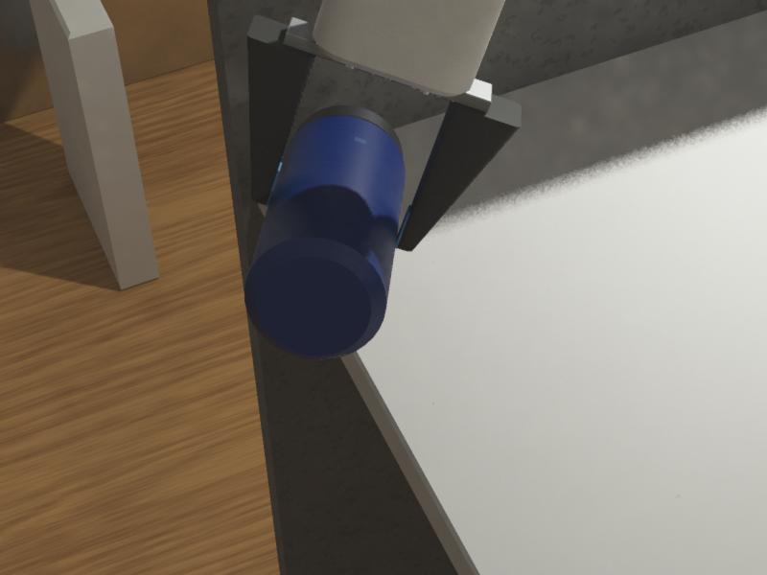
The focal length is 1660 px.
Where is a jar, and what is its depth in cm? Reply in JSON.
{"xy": [329, 236], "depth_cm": 70.1}
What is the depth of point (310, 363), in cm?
111.9
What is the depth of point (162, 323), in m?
1.724
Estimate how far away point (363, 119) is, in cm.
81.0
